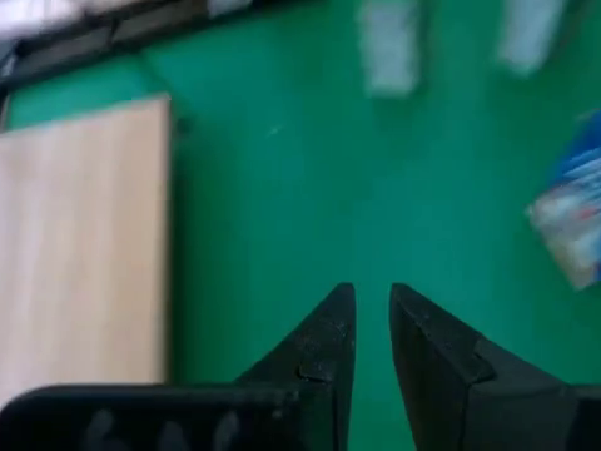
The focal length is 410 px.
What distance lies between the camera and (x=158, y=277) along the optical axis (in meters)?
0.31

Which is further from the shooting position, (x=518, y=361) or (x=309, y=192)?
(x=309, y=192)

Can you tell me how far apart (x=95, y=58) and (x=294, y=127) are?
26.0cm

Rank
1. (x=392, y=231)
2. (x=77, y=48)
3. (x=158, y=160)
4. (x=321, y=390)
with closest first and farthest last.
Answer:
(x=321, y=390)
(x=392, y=231)
(x=158, y=160)
(x=77, y=48)

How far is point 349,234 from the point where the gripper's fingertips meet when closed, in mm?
227

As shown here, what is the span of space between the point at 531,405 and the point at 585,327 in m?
0.29

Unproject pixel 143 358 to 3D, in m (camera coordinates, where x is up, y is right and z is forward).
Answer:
(-0.093, -0.109, 0.292)

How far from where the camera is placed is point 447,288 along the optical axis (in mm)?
299

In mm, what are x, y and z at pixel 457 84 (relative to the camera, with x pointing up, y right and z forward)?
(129, 144, 360)

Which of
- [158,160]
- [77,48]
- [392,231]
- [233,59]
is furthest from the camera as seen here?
[77,48]

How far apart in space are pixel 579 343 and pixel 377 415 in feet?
0.49

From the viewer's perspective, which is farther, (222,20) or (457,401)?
(222,20)

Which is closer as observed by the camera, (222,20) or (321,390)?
(321,390)

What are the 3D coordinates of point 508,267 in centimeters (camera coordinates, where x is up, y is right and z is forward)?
(-3.2, 15.8, 29.3)

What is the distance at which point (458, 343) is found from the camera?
0.07m

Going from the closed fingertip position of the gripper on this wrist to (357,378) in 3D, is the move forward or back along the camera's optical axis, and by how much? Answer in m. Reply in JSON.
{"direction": "forward", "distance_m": 0.185}

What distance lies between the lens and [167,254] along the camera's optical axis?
33.0 centimetres

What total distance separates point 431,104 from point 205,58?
245 millimetres

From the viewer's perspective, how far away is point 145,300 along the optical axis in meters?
0.31

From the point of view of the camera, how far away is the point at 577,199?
0.24 meters

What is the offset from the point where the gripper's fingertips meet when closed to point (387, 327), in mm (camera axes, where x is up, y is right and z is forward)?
(-57, 46, 192)

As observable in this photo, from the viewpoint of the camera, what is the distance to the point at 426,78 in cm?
37.0

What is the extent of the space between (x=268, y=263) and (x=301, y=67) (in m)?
0.20

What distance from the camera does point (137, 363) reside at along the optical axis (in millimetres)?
291

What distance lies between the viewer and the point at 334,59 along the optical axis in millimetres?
403

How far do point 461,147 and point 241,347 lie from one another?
24.6cm

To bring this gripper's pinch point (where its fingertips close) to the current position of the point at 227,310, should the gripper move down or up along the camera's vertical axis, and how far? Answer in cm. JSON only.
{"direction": "down", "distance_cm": 4.9}
